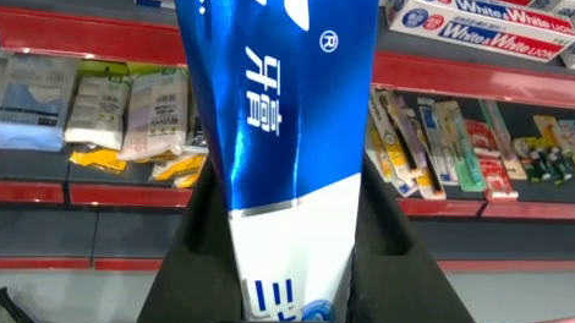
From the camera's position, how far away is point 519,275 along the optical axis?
1.465 meters

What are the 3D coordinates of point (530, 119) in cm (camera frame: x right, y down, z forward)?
(62.7, -11.1, 111.4)

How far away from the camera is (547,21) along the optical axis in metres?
0.481

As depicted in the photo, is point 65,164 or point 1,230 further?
point 1,230

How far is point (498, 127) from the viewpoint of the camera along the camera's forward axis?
105.7 cm

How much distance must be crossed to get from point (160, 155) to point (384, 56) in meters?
0.446

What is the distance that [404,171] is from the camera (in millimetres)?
893

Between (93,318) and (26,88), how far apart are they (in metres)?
0.660

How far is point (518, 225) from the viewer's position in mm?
1415

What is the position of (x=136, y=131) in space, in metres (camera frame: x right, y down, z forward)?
(-0.279, -0.053, 0.708)

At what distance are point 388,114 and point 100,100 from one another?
61.6 centimetres

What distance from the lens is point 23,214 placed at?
0.993 meters

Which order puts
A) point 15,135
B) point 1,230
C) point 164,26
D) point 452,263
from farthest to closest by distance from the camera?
point 452,263 > point 1,230 > point 15,135 > point 164,26

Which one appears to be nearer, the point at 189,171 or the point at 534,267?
the point at 189,171

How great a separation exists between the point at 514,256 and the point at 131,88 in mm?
1269

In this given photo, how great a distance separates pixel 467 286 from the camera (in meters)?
1.389

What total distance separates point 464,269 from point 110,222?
3.527 ft

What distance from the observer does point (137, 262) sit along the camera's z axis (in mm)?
1049

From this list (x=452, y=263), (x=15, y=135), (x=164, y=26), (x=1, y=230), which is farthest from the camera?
(x=452, y=263)

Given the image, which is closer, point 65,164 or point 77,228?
point 65,164

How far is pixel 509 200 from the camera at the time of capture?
961mm

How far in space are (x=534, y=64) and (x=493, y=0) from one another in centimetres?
9.8

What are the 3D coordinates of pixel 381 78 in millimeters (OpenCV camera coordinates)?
(102, -92, 459)
